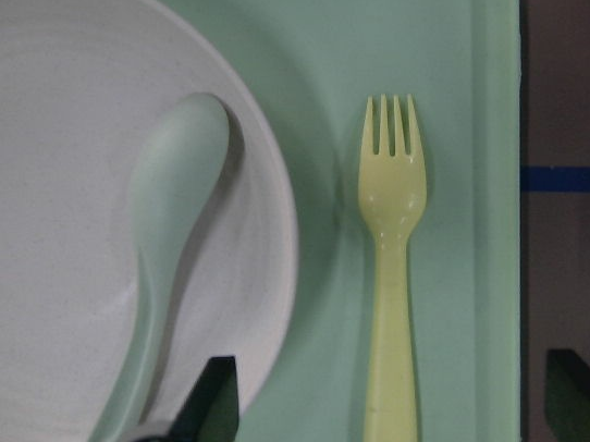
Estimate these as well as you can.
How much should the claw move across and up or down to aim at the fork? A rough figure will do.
0 centimeters to the right; 6 centimeters up.
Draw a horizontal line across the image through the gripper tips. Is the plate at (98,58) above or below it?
Above.
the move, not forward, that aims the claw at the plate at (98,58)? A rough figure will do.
11 centimeters to the left; 10 centimeters up.
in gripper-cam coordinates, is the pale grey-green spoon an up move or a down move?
Up.
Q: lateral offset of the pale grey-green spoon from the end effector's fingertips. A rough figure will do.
8 centimeters to the left.
